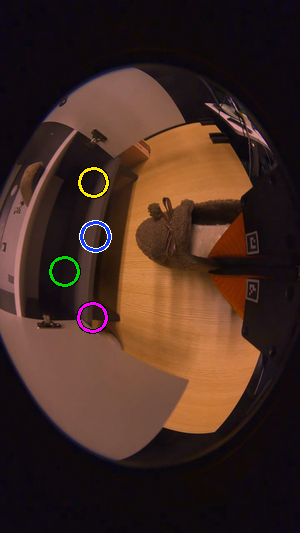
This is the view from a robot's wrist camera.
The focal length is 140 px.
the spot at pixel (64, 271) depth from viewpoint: 0.309 metres.
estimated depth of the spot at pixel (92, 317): 0.228 metres.
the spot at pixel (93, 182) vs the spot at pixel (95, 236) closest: The spot at pixel (95, 236).
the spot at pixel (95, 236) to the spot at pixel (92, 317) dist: 0.163 metres.
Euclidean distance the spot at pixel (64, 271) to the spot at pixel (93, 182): 0.287 metres.
